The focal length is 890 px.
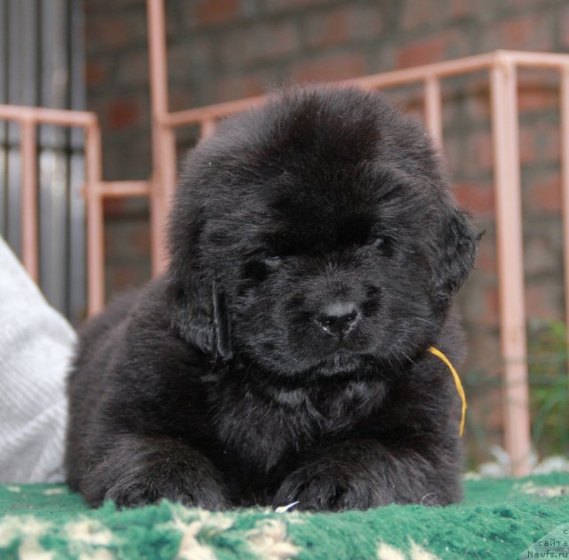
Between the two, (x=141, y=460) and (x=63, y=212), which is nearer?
(x=141, y=460)

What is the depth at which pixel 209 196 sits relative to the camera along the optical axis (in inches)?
88.0

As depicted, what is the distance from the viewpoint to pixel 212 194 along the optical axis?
7.28 feet

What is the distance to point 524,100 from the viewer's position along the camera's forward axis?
530 centimetres

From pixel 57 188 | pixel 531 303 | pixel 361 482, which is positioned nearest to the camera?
pixel 361 482

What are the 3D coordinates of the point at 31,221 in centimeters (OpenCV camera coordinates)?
(-148, -34, 520)

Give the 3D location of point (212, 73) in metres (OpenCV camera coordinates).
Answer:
(-0.55, -1.59, 6.86)

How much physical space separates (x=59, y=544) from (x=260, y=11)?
5702mm

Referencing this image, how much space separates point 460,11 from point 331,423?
3994 millimetres

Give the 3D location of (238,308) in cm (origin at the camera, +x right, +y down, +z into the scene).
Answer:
(-11, 7, 218)

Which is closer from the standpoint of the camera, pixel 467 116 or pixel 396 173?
pixel 396 173

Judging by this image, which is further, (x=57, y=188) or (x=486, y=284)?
(x=57, y=188)

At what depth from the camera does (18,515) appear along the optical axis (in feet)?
6.18

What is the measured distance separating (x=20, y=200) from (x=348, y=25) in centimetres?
268

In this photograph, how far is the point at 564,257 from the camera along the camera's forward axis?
16.4 feet

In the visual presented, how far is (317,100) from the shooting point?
7.58 feet

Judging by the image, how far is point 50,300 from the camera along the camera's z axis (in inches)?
265

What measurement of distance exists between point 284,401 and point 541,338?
310 centimetres

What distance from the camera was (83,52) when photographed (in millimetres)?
7328

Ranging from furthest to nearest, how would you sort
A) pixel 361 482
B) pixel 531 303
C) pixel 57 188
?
1. pixel 57 188
2. pixel 531 303
3. pixel 361 482

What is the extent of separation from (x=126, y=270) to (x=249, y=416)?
16.8 feet

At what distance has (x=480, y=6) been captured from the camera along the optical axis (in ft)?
18.0

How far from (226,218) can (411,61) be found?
156 inches
